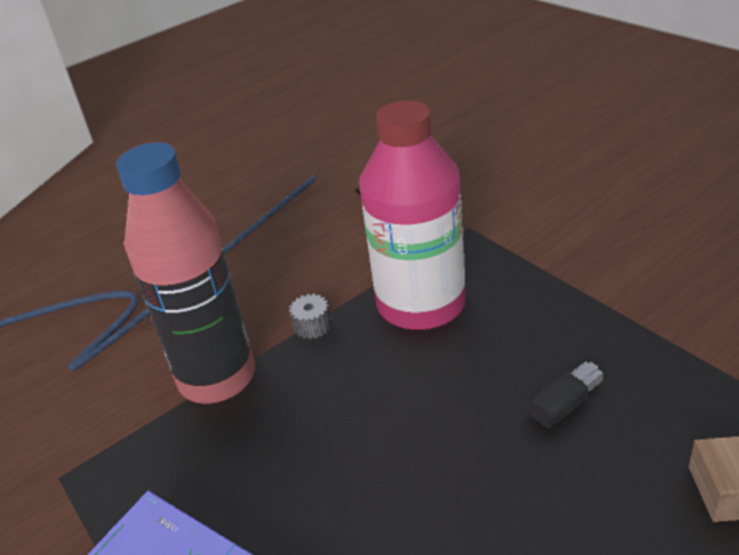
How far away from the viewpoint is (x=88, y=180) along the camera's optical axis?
2.262 ft

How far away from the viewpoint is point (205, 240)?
0.40m

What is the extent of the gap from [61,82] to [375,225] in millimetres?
400

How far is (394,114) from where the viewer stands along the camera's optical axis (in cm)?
42.8

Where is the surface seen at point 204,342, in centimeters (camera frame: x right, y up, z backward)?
(-9.3, -3.6, -43.4)

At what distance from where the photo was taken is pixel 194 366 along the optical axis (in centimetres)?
44.5

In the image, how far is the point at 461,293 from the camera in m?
0.49

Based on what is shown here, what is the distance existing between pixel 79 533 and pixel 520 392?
25.1 cm

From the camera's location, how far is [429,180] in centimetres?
43.2

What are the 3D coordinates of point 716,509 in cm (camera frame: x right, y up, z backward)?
(15.8, -10.5, -36.8)

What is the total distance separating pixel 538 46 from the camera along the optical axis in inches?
31.31

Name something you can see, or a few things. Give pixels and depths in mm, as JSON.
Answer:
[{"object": "gear", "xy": [310, 316], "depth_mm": 490}, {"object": "bottle", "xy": [184, 278], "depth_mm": 404}, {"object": "plug", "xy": [564, 395], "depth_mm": 424}]

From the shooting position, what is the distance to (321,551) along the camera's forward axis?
1.258ft
